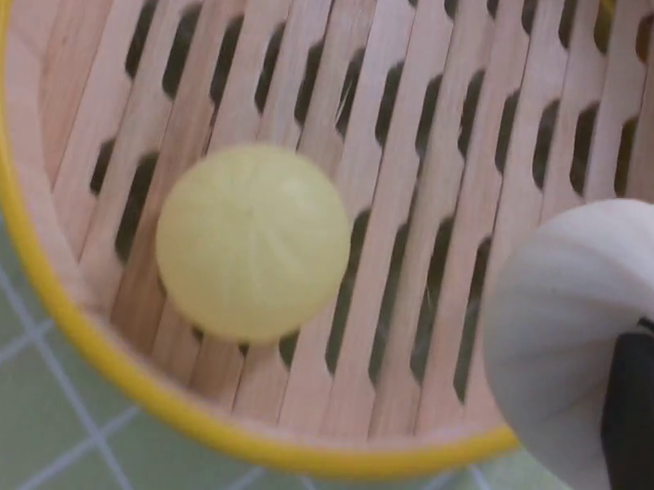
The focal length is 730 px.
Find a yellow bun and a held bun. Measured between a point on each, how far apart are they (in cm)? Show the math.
Yellow bun: pixel (252, 242), depth ≈ 20.1 cm
Held bun: pixel (590, 295), depth ≈ 10.7 cm
Difference in the image plane ≈ 6.6 cm
Depth difference = 20.1 - 10.7 = 9.4 cm
Total distance = sqrt(difference in the image plane^2 + depth difference^2) = sqrt(6.6^2 + 9.4^2) = 11.5 cm
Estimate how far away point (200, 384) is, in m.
0.222
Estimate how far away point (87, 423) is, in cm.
24.4
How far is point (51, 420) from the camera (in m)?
0.243
